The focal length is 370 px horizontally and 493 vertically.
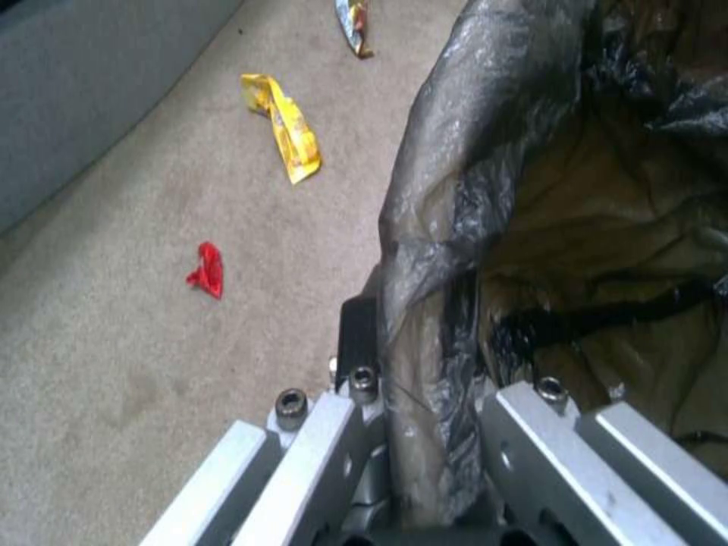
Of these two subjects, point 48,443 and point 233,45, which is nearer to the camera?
point 48,443

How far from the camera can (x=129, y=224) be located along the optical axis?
21.58 inches

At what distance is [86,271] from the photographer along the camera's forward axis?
19.87 inches

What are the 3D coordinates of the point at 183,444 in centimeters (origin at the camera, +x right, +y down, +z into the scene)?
(-20.8, 14.6, 42.9)

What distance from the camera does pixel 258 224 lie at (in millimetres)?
586

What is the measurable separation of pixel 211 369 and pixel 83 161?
346 millimetres

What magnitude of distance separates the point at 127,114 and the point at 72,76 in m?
0.108

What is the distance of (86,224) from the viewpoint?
0.535 m

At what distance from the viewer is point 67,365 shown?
44.8cm

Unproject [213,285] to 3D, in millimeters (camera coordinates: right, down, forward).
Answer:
(-211, 9, 523)

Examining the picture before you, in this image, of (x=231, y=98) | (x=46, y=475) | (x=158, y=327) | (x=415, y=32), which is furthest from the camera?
(x=415, y=32)

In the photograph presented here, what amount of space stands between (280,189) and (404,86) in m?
0.350

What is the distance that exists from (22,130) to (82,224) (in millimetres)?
108

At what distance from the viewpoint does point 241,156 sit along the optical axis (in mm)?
644

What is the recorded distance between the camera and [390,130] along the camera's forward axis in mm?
723

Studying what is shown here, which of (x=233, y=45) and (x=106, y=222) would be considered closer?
(x=106, y=222)

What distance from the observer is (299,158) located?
625 mm

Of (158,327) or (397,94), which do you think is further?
(397,94)

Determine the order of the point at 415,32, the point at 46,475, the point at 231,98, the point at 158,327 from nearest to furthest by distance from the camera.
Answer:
1. the point at 46,475
2. the point at 158,327
3. the point at 231,98
4. the point at 415,32

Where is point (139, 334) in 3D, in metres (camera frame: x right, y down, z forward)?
(-0.290, 0.056, 0.480)

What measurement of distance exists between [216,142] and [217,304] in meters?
0.253

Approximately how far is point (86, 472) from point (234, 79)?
0.571m

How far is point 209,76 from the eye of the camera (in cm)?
73.0
